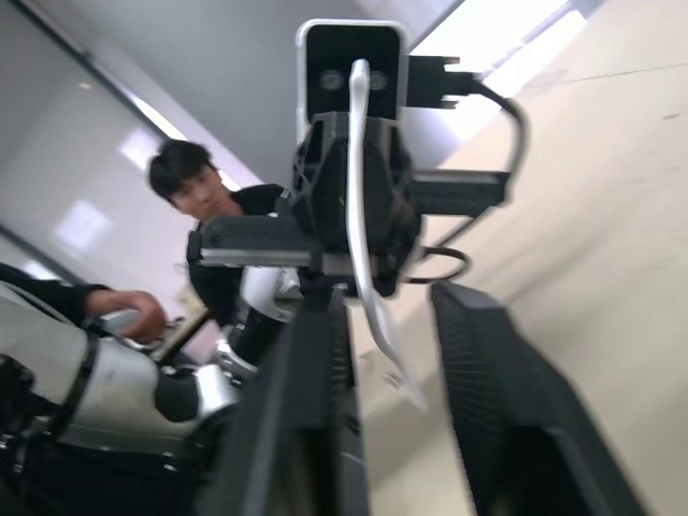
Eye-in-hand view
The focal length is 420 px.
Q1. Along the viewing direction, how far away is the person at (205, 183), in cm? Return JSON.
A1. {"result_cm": 108.9}

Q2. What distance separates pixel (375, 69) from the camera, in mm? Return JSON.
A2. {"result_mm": 176}

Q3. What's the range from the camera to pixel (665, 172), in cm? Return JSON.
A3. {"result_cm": 28.2}

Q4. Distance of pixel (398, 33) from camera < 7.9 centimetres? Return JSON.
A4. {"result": false}

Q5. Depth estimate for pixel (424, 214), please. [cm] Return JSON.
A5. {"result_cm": 17.3}

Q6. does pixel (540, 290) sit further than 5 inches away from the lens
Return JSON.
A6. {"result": true}

